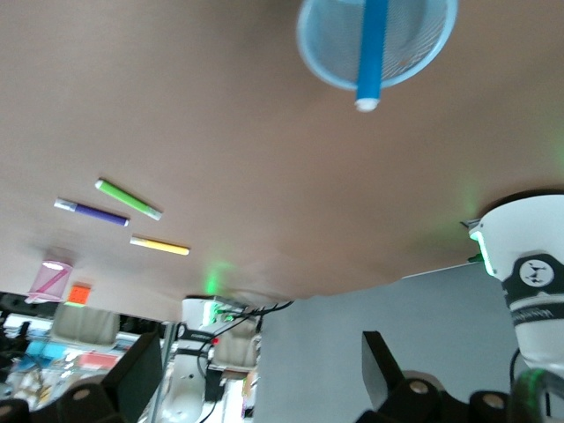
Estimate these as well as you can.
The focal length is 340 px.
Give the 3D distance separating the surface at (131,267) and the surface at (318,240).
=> 592mm
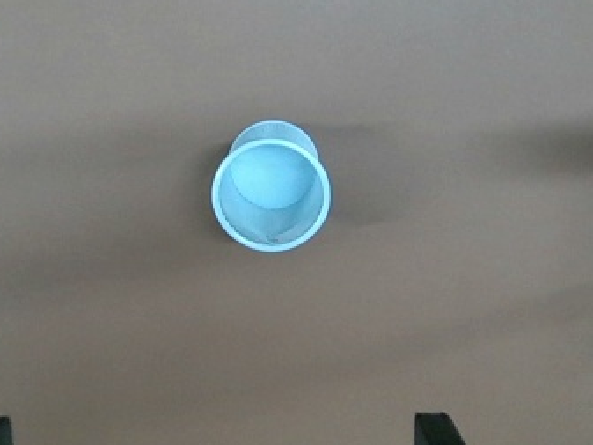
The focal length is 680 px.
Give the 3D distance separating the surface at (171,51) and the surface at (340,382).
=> 352mm
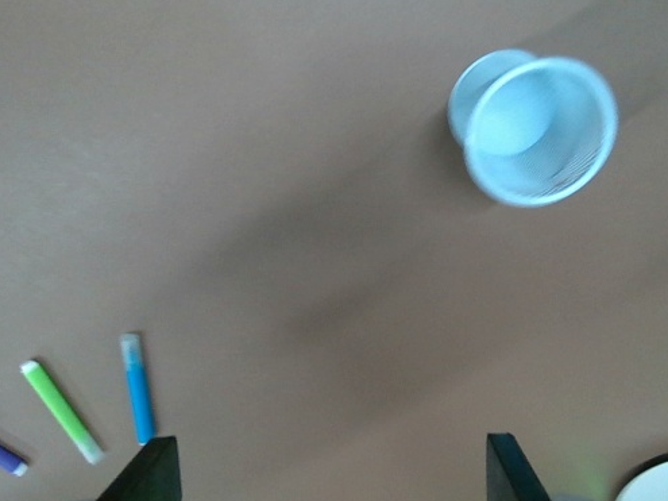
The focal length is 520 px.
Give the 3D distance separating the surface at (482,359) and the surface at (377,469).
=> 179mm
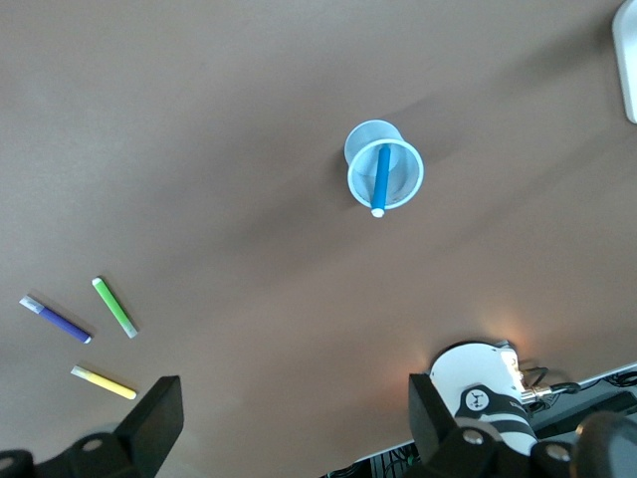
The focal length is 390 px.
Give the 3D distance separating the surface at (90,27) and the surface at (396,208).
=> 465mm
